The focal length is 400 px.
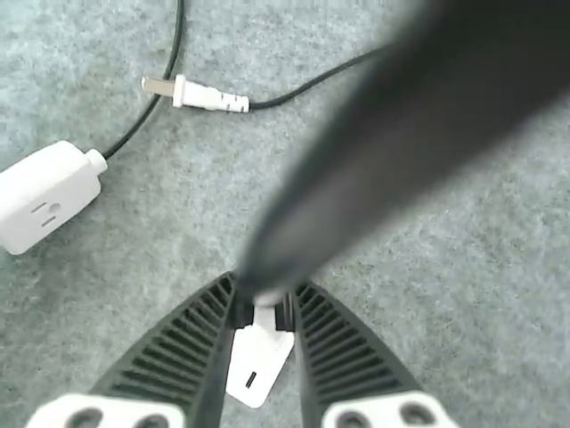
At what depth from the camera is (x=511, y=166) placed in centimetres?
21.4

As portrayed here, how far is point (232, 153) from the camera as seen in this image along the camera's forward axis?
21.1cm

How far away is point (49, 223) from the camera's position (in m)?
0.185

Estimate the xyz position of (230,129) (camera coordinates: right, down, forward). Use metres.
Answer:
(-0.034, -0.045, 0.215)

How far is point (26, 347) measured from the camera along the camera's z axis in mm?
183

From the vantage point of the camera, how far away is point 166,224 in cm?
20.0

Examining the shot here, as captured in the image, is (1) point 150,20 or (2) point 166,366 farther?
(1) point 150,20

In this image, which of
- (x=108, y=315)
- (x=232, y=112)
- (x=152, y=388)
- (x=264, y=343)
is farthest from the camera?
(x=232, y=112)

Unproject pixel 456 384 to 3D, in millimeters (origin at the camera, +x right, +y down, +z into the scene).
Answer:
(74, 77, 184)

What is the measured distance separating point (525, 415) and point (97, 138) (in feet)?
0.810

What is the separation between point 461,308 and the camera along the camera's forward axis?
193 mm

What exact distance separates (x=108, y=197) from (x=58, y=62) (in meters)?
0.087

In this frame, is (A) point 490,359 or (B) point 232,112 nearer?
(A) point 490,359

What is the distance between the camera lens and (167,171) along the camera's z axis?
0.682 ft

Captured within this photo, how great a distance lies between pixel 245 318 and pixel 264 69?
0.510 ft

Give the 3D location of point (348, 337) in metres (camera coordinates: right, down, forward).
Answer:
(0.014, 0.030, 0.099)

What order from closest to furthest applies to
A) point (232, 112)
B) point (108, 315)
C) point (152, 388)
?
point (152, 388), point (108, 315), point (232, 112)

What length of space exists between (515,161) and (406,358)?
0.118 m

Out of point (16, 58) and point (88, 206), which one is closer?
point (88, 206)

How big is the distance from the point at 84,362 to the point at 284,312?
0.118 meters

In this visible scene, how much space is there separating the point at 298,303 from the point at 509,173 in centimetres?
15.7

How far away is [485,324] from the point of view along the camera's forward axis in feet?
0.628

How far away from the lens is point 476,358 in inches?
7.36
